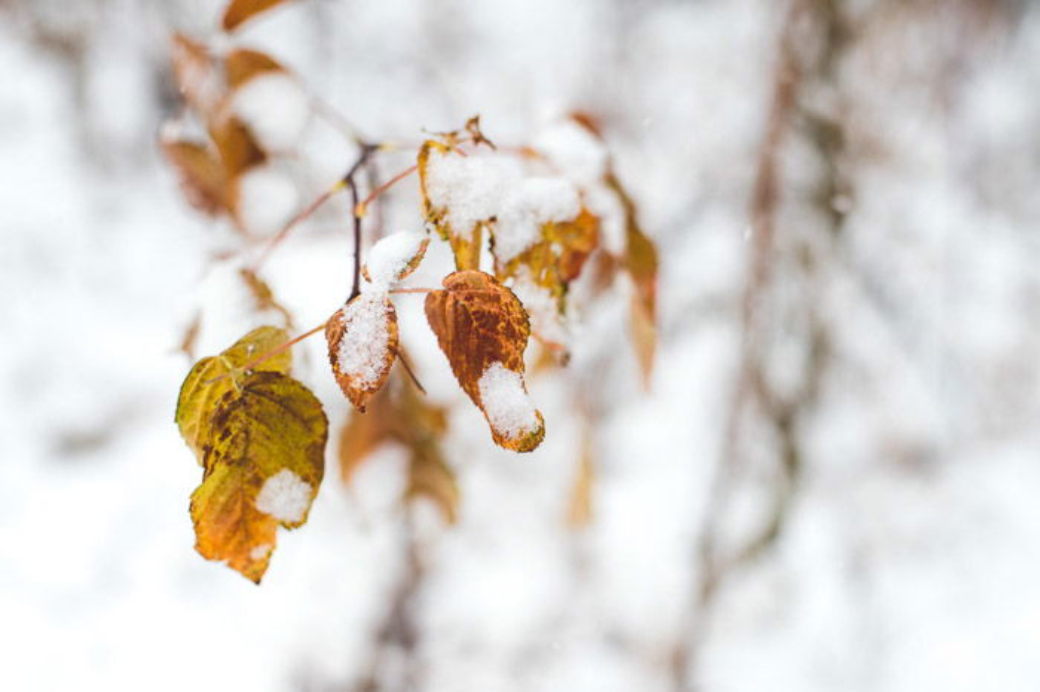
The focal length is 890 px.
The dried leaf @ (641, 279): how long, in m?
Approx. 0.050m

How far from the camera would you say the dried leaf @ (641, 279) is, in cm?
Approx. 20.6cm

